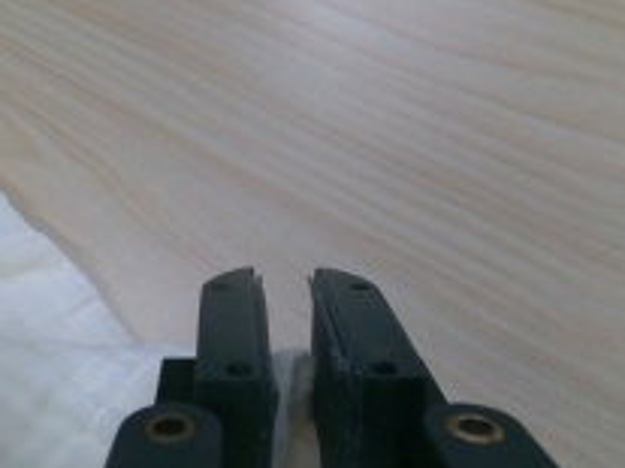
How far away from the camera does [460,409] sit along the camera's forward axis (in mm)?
74

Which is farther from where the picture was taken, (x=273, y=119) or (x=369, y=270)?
(x=273, y=119)

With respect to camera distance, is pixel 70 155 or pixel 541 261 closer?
pixel 541 261

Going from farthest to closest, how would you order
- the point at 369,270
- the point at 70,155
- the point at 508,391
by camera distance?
the point at 70,155 > the point at 369,270 > the point at 508,391

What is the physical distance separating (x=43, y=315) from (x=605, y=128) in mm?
161

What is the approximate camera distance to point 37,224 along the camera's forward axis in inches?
7.13

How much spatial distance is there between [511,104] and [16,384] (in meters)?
0.157

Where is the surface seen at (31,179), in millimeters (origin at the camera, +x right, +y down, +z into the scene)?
(-86, -17, 193)

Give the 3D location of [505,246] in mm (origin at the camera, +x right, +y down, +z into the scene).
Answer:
(48, 3, 172)

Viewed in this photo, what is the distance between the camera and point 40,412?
133 millimetres

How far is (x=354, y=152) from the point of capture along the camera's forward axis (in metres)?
0.194

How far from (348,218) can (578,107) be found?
7.7cm

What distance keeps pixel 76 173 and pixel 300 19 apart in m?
0.095

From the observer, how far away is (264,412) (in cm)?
7.5

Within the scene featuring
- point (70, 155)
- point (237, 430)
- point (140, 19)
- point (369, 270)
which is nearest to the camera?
point (237, 430)

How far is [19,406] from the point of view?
0.445ft

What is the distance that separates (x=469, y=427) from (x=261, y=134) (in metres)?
0.141

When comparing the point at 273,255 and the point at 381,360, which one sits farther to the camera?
the point at 273,255

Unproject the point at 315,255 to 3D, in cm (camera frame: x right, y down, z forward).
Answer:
(0.0, 0.6, 17.2)

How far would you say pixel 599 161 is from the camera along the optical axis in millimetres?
188

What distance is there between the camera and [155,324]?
16.0 cm

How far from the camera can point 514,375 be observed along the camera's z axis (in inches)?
5.91

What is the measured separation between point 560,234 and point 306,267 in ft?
0.210
